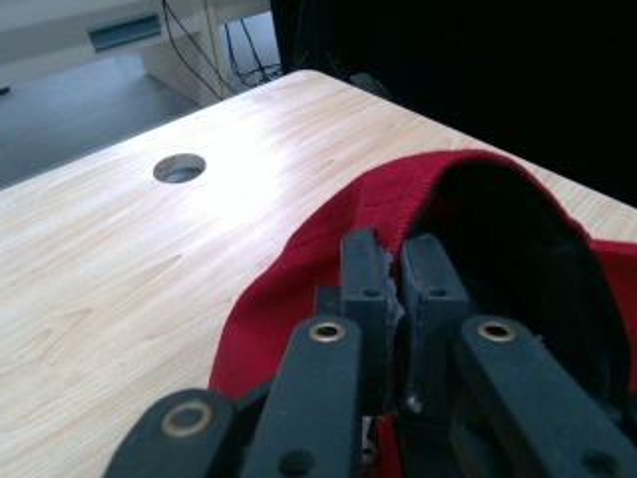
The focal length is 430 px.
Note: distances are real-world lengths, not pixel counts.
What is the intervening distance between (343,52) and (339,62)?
0.03 m

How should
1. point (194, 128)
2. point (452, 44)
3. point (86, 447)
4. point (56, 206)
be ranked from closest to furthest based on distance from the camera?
point (86, 447)
point (56, 206)
point (194, 128)
point (452, 44)

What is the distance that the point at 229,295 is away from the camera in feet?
1.02

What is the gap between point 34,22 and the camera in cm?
110.8

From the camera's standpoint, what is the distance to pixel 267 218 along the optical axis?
36.9 centimetres

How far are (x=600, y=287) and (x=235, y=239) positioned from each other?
0.867ft

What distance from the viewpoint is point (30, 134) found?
1.50m

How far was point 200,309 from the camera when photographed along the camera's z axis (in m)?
0.30

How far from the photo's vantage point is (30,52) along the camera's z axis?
1.14 metres

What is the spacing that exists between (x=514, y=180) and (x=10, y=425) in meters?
0.29

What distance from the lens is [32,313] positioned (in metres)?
0.30

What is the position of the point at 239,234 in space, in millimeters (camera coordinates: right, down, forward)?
(-63, -4, 355)

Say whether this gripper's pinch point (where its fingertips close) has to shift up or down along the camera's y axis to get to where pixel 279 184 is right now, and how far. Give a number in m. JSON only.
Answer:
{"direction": "up", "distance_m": 0.058}

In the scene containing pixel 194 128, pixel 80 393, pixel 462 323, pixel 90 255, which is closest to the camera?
pixel 462 323

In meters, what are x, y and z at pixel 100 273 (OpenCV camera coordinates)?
(-0.161, 0.026, 0.329)

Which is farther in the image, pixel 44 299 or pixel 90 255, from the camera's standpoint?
pixel 90 255

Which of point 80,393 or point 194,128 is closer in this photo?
point 80,393

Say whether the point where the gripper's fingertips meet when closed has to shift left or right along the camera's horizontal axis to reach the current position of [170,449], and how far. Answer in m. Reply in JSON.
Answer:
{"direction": "left", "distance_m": 0.034}

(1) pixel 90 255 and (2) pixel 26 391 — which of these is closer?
(2) pixel 26 391

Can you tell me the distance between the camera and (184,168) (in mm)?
423

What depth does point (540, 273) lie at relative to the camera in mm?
159

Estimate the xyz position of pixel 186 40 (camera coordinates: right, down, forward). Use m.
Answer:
(-0.446, -0.672, 1.485)

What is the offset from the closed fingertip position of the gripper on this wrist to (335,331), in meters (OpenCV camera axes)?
(-0.013, 0.008, -0.039)

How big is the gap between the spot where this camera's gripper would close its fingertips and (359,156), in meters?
0.33

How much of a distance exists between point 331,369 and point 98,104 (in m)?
1.86

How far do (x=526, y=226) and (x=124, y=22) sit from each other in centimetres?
139.2

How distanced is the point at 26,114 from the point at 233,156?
1561 millimetres
